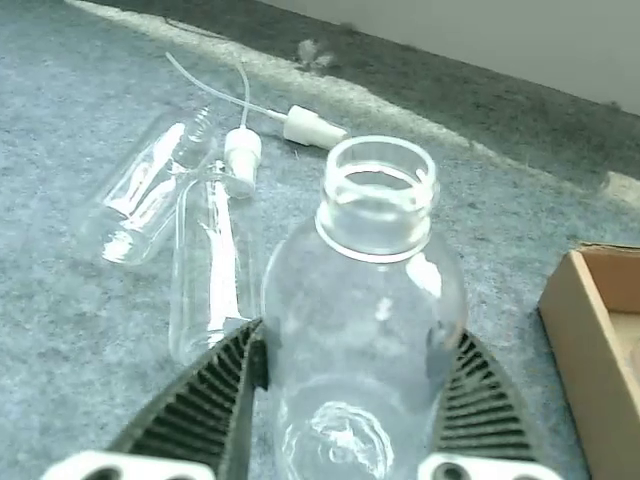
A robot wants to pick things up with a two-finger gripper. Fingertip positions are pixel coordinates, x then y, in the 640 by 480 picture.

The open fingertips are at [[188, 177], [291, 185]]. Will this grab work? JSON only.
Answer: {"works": true}

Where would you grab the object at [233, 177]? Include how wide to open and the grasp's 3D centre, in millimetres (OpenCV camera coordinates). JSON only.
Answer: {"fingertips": [[205, 168], [278, 171]], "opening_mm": 44, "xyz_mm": [-55, -43, 276]}

